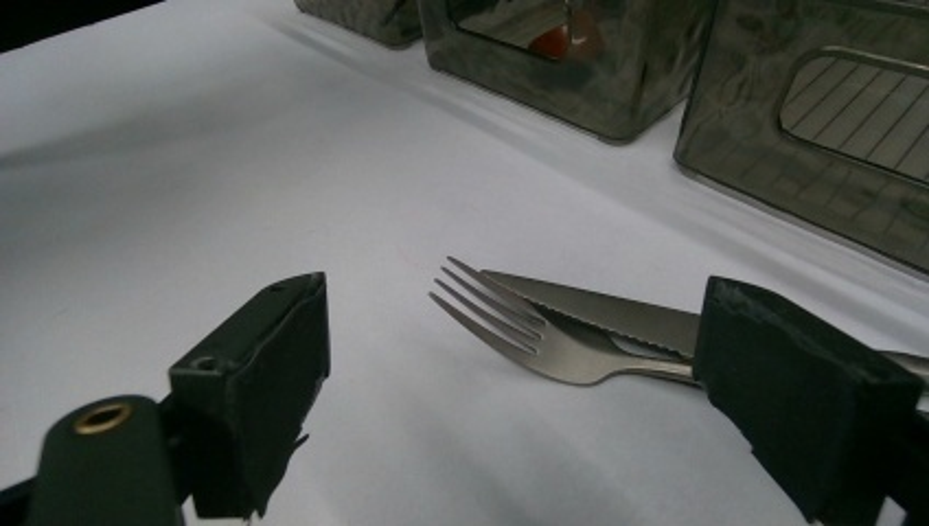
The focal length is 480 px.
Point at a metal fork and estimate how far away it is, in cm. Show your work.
Pixel: (553, 345)
Opposite edges: (546, 375), (570, 321)
Size in pixels = √((570 - 546)² + (375 - 321)²) = 59 px
Real size ≈ 2.0 cm
Distance from the camera = focal length × real size / size in pixels = 480 × 2.0 / 59 = 16.3 cm
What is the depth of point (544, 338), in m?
0.16
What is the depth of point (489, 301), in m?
0.17
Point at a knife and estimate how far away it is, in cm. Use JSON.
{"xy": [656, 325], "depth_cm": 15.1}
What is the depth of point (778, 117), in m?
0.16
